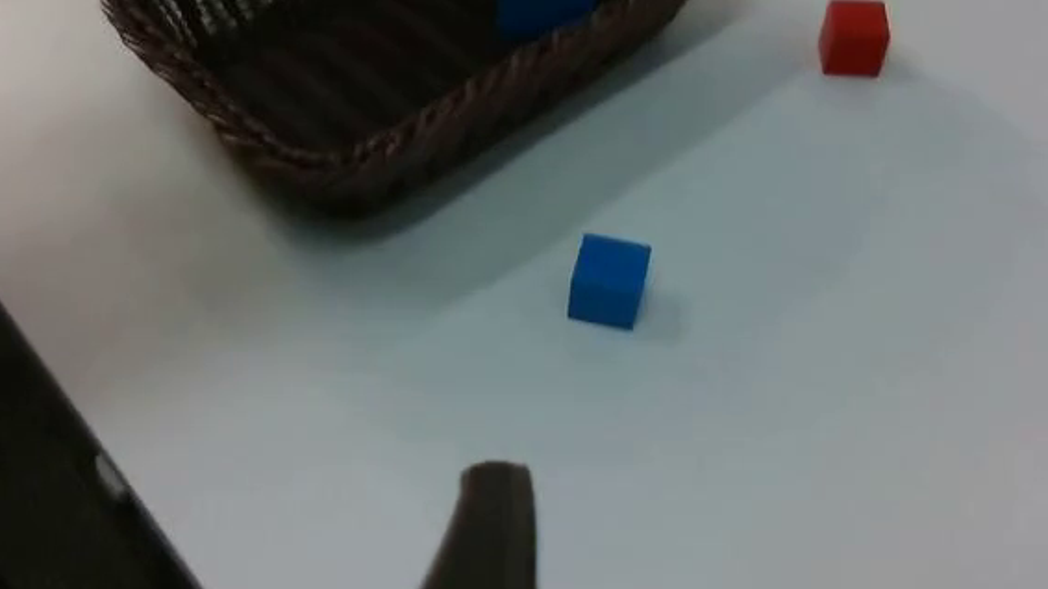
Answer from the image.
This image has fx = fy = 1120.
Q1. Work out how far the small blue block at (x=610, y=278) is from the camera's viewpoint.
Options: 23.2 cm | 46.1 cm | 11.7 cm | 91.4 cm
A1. 46.1 cm

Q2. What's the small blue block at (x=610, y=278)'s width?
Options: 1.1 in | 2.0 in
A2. 1.1 in

